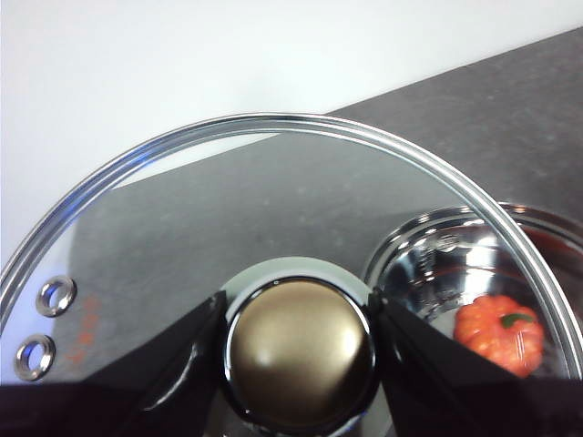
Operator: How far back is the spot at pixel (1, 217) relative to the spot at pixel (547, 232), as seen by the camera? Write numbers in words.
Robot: Sixteen inches.
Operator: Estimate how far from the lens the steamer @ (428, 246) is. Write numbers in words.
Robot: Seventeen inches.
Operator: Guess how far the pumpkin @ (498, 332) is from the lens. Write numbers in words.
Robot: Fifteen inches.
